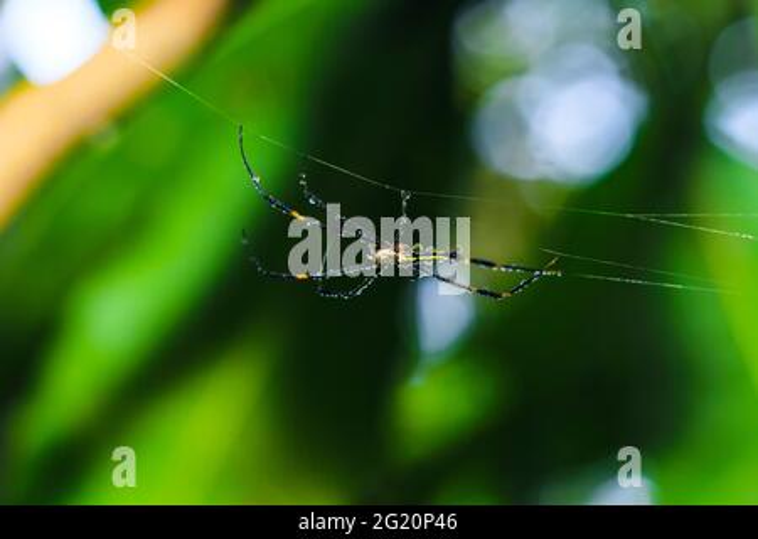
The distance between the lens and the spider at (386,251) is 34 cm.
